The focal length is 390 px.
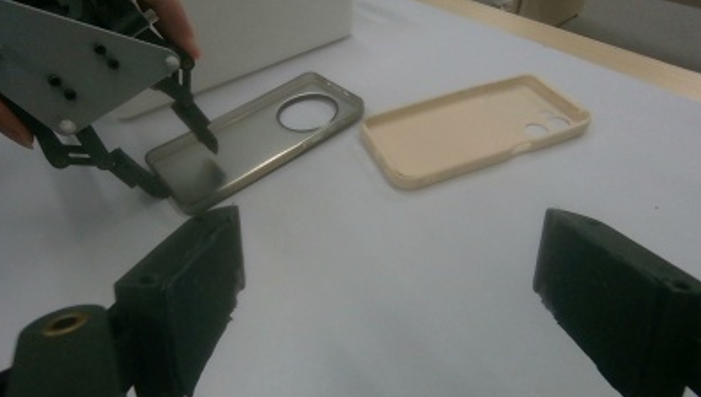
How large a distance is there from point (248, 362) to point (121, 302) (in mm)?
143

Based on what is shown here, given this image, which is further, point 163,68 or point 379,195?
point 379,195

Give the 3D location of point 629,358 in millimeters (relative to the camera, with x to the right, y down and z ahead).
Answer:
(50, 29, 68)

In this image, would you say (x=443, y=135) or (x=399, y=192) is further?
(x=443, y=135)

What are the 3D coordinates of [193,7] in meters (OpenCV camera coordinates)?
(-0.127, -0.155, 0.313)

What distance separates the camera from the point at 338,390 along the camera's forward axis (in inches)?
7.06

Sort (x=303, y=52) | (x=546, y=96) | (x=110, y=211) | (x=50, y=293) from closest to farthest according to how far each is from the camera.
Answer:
(x=50, y=293), (x=110, y=211), (x=546, y=96), (x=303, y=52)

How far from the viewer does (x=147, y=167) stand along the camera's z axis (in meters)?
0.30

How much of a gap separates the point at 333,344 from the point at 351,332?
1.1cm

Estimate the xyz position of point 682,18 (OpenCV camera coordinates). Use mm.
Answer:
(1655, -897, 1900)

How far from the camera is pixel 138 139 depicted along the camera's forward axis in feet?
1.05

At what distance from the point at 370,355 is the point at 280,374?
4.5 centimetres

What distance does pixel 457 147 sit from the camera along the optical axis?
0.953 feet

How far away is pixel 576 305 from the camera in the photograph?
81 millimetres

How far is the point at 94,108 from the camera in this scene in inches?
6.77

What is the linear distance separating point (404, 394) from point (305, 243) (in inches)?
4.05

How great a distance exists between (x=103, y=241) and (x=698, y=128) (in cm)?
43.8

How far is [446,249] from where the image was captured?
0.23 metres

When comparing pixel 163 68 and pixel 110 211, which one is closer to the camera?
pixel 163 68

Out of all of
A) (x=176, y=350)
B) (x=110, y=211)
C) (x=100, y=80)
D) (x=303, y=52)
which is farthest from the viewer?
(x=303, y=52)

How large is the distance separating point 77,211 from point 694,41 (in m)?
2.41

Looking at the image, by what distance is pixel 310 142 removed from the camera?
30.4 cm

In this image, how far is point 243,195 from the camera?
270 millimetres
